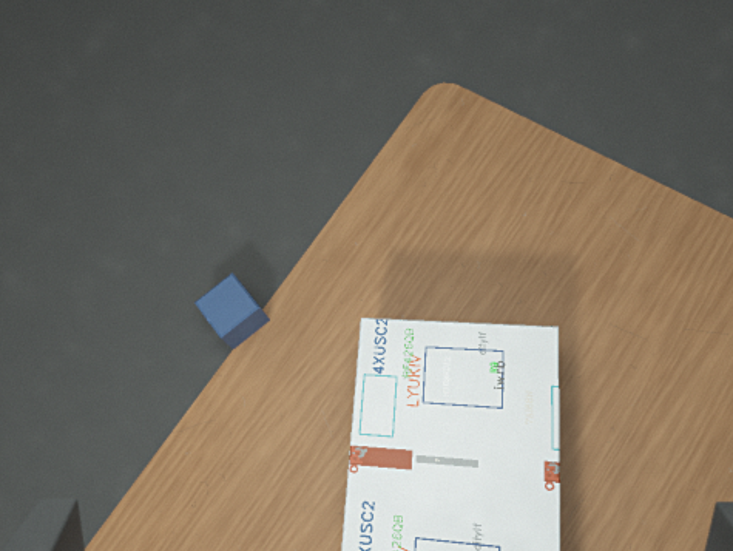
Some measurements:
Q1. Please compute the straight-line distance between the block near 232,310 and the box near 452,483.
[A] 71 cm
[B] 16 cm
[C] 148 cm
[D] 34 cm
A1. [B] 16 cm

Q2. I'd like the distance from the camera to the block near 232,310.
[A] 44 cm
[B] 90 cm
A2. [A] 44 cm

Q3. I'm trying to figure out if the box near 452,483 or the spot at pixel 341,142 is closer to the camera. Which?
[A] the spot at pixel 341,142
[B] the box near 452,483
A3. [B] the box near 452,483

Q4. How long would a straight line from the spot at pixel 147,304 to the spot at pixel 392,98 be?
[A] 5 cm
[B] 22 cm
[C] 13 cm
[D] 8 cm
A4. [B] 22 cm

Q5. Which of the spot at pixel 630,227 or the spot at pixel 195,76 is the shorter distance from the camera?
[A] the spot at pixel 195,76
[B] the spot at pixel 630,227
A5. [B] the spot at pixel 630,227

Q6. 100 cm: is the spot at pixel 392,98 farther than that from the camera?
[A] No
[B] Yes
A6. [A] No

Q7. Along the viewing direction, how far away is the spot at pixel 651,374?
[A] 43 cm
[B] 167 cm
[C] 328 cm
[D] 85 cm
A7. [A] 43 cm

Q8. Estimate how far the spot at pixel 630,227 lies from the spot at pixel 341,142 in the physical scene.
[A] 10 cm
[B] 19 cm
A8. [B] 19 cm

